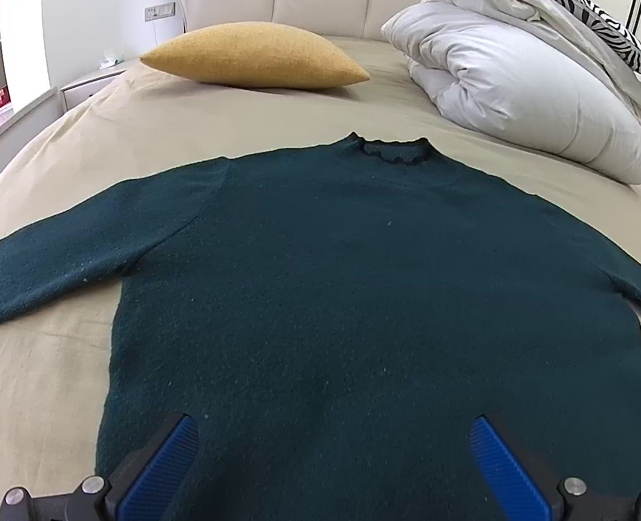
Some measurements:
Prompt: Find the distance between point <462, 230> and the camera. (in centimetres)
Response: About 29.4cm.

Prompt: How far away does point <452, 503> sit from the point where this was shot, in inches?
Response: About 5.0in.

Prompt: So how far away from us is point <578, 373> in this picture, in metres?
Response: About 0.193m.

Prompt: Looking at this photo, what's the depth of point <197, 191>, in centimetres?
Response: About 29.2cm.

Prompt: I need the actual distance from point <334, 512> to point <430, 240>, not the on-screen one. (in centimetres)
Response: About 22.3cm.

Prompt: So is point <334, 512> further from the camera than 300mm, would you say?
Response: No.

